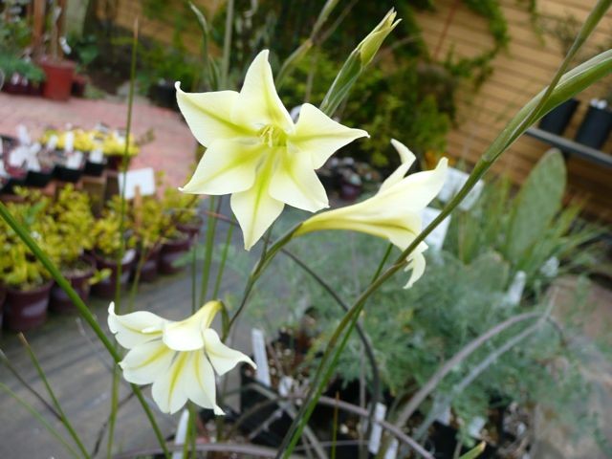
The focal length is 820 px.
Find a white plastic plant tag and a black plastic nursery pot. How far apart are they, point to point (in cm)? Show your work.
White plastic plant tag: at (260, 357), depth ≈ 114.1 cm
Black plastic nursery pot: at (76, 284), depth ≈ 139.5 cm
Gap across the image ≈ 33.5 cm
Depth gap = 139.5 - 114.1 = 25.4 cm
Straight-line distance = sqrt(gap across the image^2 + depth gap^2) = sqrt(33.5^2 + 25.4^2) = 42.0 cm
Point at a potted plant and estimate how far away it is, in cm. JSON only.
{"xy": [72, 245], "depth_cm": 140.3}
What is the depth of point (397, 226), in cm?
65.9
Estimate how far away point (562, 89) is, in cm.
56.4
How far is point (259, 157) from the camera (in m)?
0.65
